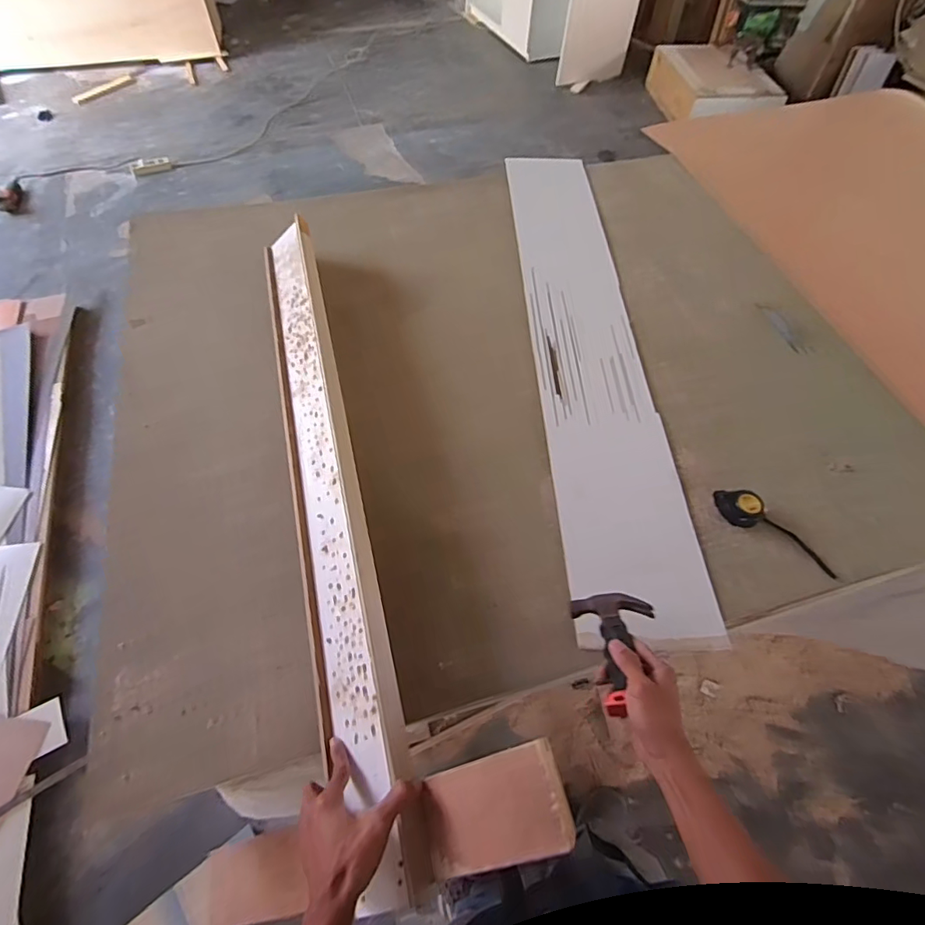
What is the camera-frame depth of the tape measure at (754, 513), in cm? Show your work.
Edge pixels: (717, 509), (835, 573)
Actual size across the view ≈ 21.4 cm
Size in pixels = sqrt((835 - 717)^2 + (573 - 509)^2) = 134 px
Focal length ≈ 510 px
Distance from the camera = focal length * actual size / size in pixels = 510 * 21.4 / 134 = 81.4 cm
